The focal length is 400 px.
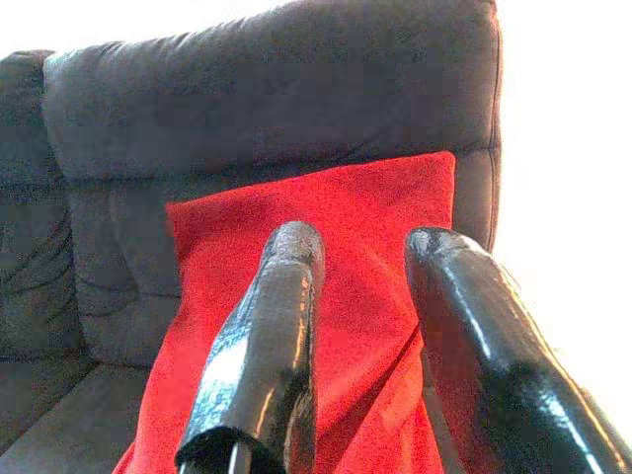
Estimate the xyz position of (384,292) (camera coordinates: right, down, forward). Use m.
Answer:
(0.067, 0.061, 0.390)

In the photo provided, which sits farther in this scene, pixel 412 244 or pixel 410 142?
pixel 410 142

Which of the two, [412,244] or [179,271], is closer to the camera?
[412,244]

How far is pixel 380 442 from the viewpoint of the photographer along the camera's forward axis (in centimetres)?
29.6

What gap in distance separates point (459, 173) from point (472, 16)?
6.83 inches

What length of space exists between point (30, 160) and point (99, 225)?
15.2cm

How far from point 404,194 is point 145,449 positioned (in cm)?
36.5

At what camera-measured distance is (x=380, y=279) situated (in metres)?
0.398

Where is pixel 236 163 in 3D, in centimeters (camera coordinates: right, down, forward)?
(-10.7, -9.1, 53.9)

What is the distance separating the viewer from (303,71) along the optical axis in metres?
0.472

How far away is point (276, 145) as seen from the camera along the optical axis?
20.15 inches

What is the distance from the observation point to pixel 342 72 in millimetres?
464

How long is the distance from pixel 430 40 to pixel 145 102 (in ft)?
1.204

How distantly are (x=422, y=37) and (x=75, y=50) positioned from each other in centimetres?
48.7

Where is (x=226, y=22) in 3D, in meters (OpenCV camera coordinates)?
(-0.115, -0.268, 0.511)

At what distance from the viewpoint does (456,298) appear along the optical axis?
0.065 metres

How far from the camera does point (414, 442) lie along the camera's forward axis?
321 millimetres

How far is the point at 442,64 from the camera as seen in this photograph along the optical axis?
450 millimetres

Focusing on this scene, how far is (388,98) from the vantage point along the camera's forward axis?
46.4 centimetres

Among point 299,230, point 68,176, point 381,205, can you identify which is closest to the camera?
point 299,230

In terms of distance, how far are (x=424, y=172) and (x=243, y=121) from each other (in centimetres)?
23.3

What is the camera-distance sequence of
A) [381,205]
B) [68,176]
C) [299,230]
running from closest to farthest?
1. [299,230]
2. [381,205]
3. [68,176]

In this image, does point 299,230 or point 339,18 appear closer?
point 299,230
